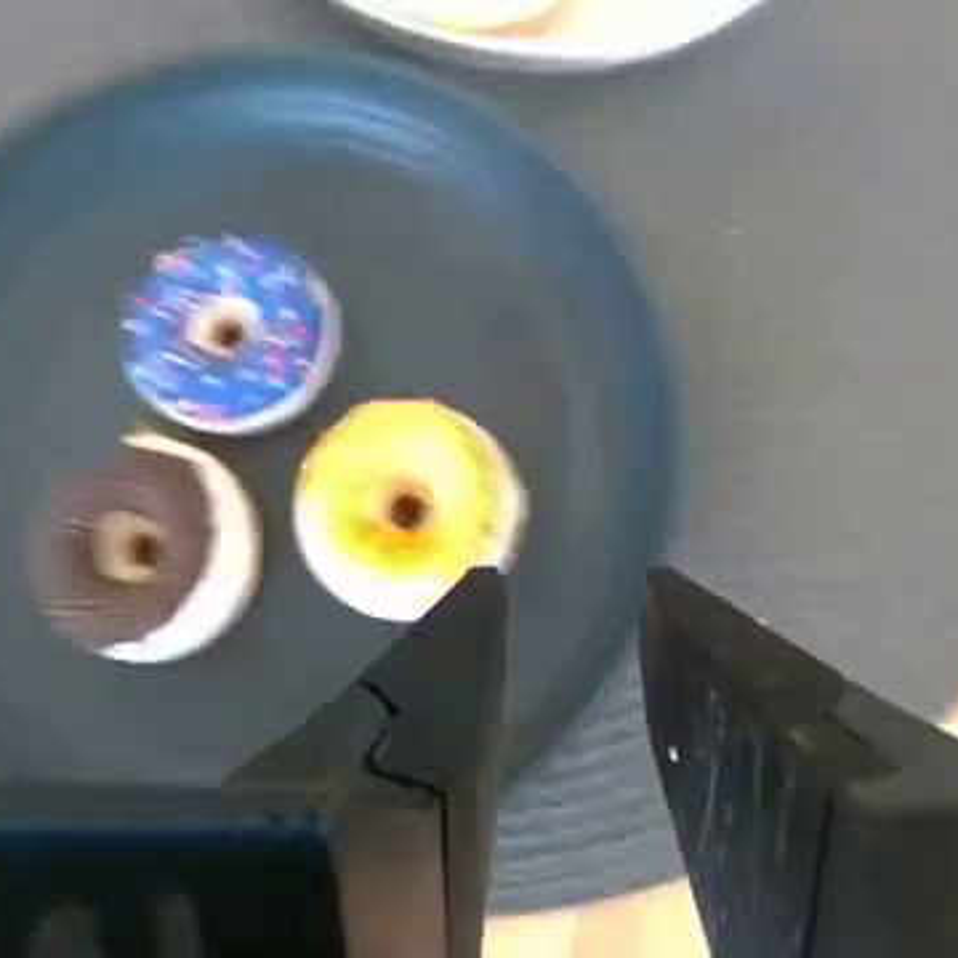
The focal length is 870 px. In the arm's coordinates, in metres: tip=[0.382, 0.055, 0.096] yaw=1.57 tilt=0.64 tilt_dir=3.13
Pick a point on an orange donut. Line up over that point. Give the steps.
Orange donut: pixel (400, 506)
Spot straight below the gripper: (520, 669)
Offset right in the picture ≈ -0.027 m
Offset up in the picture ≈ 0.034 m
Picture right, in the arm's axes = (cos(yaw), sin(yaw)) = (cos(1.57), sin(1.57)) = (0.001, 1.000)
Picture up, in the arm's axes = (-sin(yaw), cos(yaw)) = (-1.000, 0.001)
Move = offset right × picture right + offset up × picture up = -0.027 × (0.001, 1.000) + 0.034 × (-1.000, 0.001) = (-0.034, -0.027) m
Goal = tip + move = (0.382, 0.055) + (-0.034, -0.027) = (0.348, 0.028) m
Distance to move = √((-0.034)² + (-0.027)²) = 0.043 m
Lined up before the move (within 0.02 m)? 0.043 ≥ 0.02, so no
